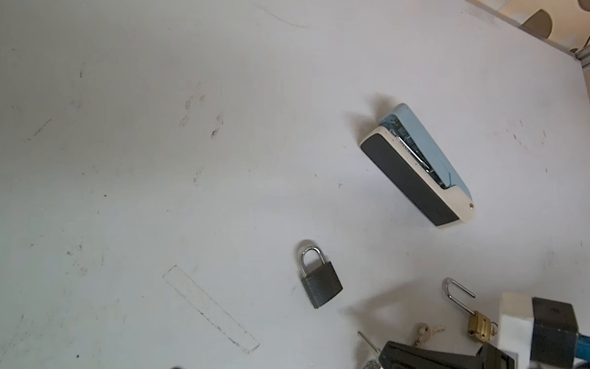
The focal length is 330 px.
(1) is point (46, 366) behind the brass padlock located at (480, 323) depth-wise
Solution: No.
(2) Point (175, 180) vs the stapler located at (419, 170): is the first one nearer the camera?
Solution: Yes.
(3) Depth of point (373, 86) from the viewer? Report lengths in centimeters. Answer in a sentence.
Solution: Measured from the camera, point (373, 86) is 39.3 centimeters away.
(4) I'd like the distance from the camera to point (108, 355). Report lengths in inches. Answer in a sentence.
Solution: In this image, the depth of point (108, 355) is roughly 9.7 inches.
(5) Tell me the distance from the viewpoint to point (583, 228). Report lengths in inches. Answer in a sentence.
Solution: From the lens, point (583, 228) is about 20.1 inches away.
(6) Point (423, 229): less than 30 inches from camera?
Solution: Yes.
